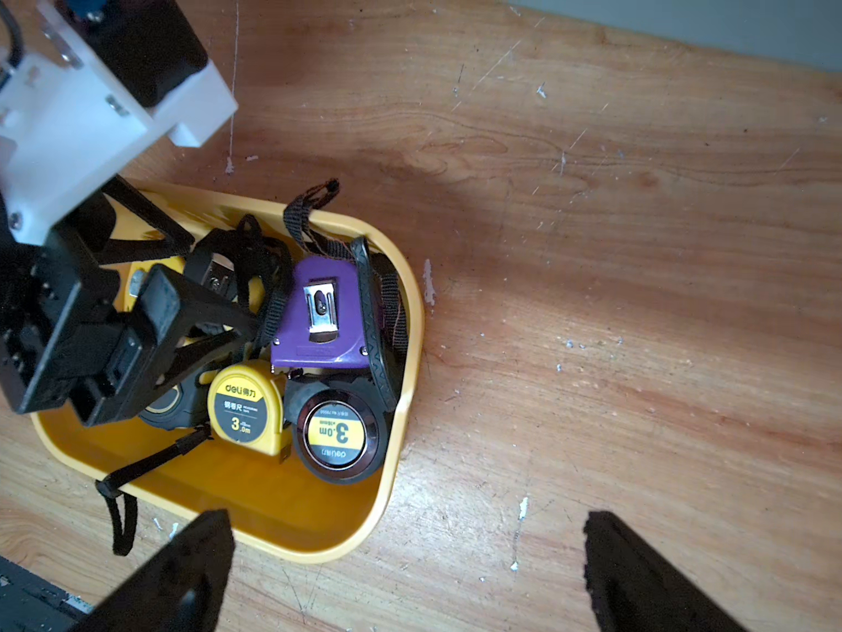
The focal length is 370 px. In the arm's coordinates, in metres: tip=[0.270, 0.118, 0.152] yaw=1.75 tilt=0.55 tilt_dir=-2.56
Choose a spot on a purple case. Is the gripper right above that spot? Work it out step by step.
Purple case: pixel (334, 348)
Where the gripper would land: (469, 419)
Gap right in the image ~ -0.069 m
Gap up in the image ~ 0.042 m
Image right, in the arm's axes = (cos(yaw), sin(yaw)) = (cos(1.75), sin(1.75)) = (-0.178, 0.984)
Image up, in the arm's axes = (-sin(yaw), cos(yaw)) = (-0.984, -0.178)
Move = gap right * image right + gap up * image up = -0.069 * (-0.178, 0.984) + 0.042 * (-0.984, -0.178) = (-0.029, -0.075) m
Target = tip + move = (0.270, 0.118) + (-0.029, -0.075) = (0.241, 0.043) m
Length of the move = sqrt((-0.029)**2 + (-0.075)**2) = 0.080 m
Lined up (within 0.02 m)? 0.080 >= 0.02, so no
